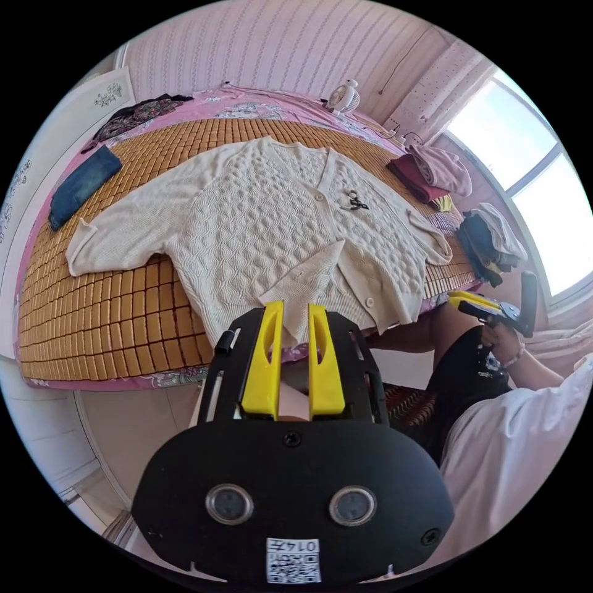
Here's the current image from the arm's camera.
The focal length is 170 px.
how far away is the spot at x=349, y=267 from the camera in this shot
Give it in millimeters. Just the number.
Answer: 314
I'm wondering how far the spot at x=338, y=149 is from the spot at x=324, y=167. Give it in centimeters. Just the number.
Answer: 22.5
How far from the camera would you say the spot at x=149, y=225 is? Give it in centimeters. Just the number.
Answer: 22.9
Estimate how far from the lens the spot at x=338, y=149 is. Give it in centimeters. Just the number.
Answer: 51.8
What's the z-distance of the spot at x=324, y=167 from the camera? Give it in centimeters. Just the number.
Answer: 43.5
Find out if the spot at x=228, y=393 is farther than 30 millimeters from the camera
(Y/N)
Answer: Y
